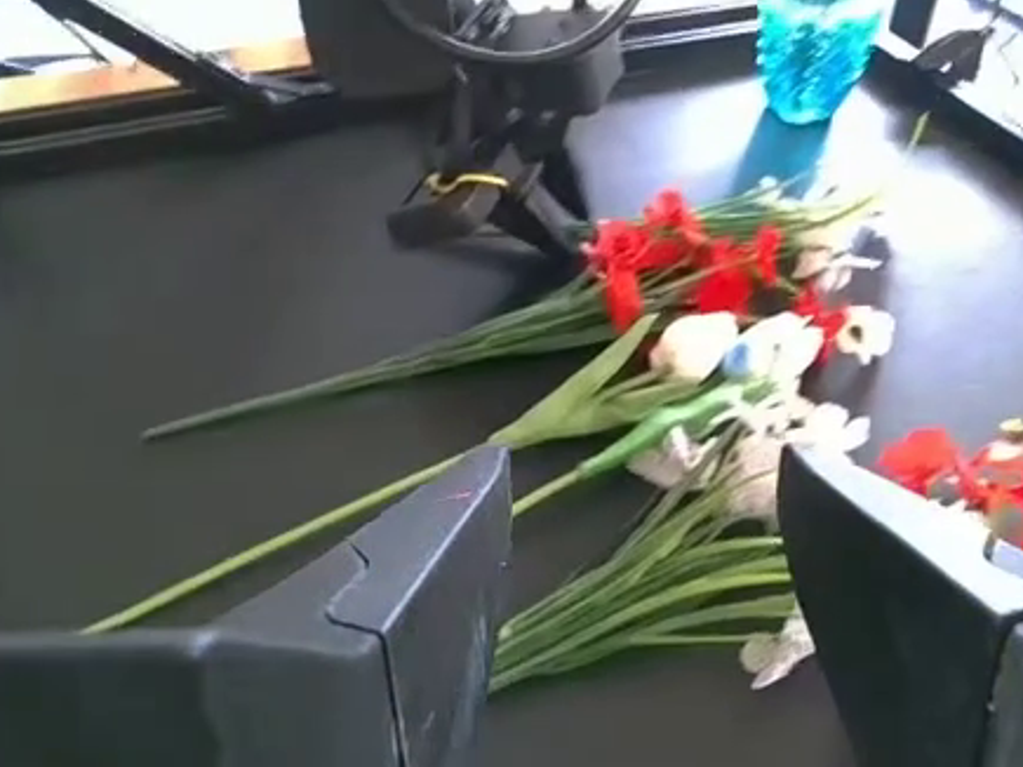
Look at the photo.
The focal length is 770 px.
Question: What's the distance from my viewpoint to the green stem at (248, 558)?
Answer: Depth: 0.316m.

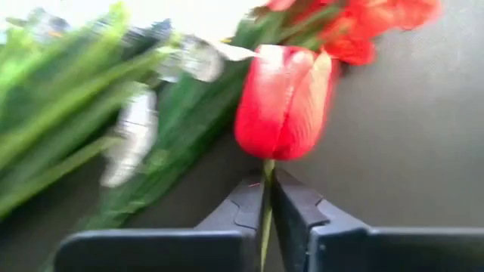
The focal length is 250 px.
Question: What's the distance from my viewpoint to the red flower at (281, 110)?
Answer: Depth: 0.084m.

